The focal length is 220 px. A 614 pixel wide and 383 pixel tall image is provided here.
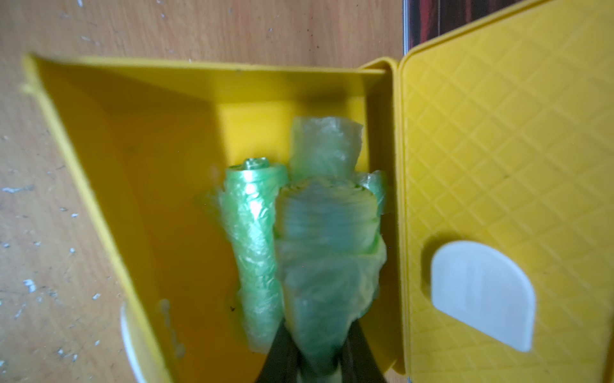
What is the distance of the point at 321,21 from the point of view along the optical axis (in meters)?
0.255

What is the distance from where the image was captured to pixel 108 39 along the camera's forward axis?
0.485ft

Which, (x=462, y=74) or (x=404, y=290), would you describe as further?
(x=404, y=290)

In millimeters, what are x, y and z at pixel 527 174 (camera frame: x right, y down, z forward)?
(74, -5, 74)

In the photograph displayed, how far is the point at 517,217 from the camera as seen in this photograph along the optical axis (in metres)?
0.078

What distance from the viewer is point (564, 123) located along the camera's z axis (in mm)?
65

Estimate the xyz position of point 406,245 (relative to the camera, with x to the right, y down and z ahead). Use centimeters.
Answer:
(5.3, 2.9, 11.9)

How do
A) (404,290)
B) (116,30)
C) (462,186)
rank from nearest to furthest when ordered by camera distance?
(462,186), (404,290), (116,30)

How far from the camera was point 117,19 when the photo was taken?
0.491 ft

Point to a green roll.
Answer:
[326,238]

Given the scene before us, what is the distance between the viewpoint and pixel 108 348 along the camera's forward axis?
0.540 ft

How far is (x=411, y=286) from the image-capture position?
123mm

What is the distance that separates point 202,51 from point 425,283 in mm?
230

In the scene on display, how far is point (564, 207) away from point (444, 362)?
0.315 feet

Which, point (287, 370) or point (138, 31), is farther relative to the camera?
point (138, 31)

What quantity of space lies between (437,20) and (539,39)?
397 millimetres

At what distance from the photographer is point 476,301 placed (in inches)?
3.44

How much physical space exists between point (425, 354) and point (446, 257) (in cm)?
7.1
